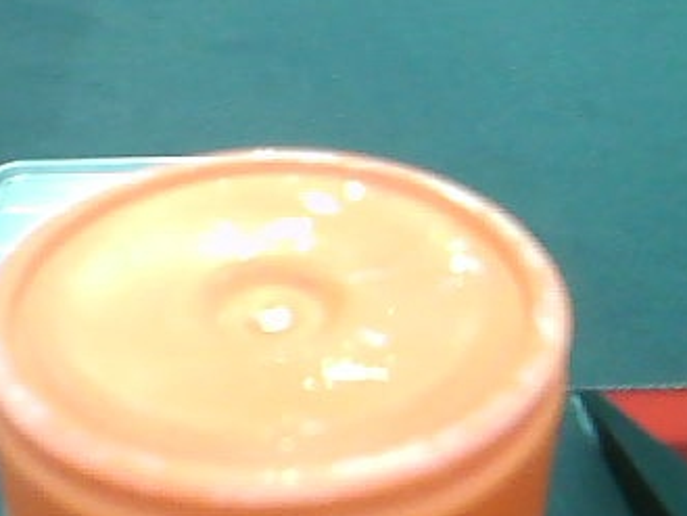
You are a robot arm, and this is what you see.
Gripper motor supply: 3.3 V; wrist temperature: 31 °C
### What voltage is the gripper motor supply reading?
3.3 V

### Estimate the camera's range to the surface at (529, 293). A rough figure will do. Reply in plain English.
The camera is 88 mm from the surface at (529, 293).

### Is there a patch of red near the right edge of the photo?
Yes, there is.

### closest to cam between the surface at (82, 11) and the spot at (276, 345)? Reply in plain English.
The nearer one is the spot at (276, 345).

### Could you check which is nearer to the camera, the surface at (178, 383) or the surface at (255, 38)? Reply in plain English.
The closer one is the surface at (178, 383).

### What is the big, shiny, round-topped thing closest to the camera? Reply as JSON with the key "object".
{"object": "orange cylindrical item, possibly a plastic container"}

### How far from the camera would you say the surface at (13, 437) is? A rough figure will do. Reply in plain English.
About 75 mm from the camera.

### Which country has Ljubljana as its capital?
Ljubljana is the capital of Slovenia.

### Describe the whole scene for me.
A glossy orange cylinder with a small raised bump in the middle of its round face fills much of the foreground, with bright reflections on it. Behind it is a plain dark teal surface, with the corner of a pale, clear-looking item at the left. A dark object and a bit of red show at the lower right.

